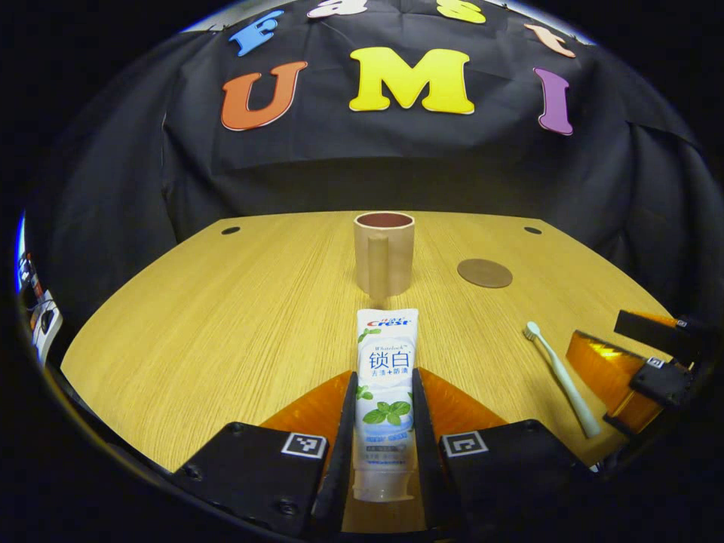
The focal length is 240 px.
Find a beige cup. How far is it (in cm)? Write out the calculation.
Pixel: (373, 277)
Edge pixels: (356, 255), (412, 255)
Span in the image = 412 - 356 = 56 px
Real span ≈ 6.4 cm
Depth = focal length * real span / span in the image = 240 * 6.4 / 56 = 27.4 cm
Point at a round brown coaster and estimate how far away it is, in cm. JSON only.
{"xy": [487, 274], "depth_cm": 33.0}
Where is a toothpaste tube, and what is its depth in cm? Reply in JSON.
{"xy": [386, 326], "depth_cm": 14.9}
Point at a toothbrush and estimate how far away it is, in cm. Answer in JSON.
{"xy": [530, 332], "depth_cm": 21.3}
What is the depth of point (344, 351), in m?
0.21
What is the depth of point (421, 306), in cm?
27.0
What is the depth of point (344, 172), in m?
0.57
